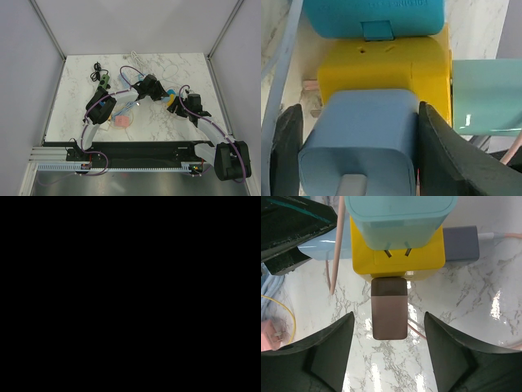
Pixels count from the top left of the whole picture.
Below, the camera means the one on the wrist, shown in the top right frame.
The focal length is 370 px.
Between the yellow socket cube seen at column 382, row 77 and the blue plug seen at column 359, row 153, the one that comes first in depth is the blue plug.
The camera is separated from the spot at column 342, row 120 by 0.130 m.
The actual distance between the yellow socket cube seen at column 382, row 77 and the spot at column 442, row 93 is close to 0.025 m.
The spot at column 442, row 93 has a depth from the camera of 0.155 m.
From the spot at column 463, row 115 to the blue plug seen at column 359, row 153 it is 0.074 m.
